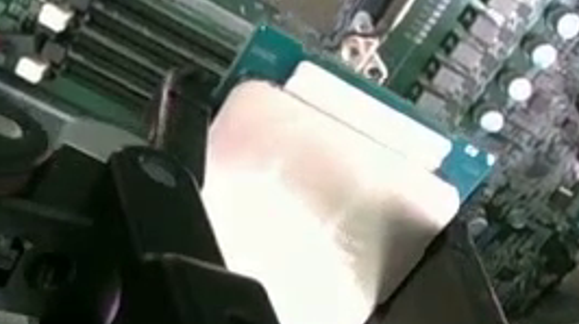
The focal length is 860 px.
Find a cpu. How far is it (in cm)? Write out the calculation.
Location: (329, 207)
Opposite edges: (218, 113), (409, 268)
Span in the image = √((409 - 218)² + (268 - 113)²) = 246 px
Real span ≈ 4.2 cm
Depth = focal length · real span / span in the image = 860 · 4.2 / 246 = 14.7 cm
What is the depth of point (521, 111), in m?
0.309
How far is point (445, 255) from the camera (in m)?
0.143
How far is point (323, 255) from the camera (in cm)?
14.6
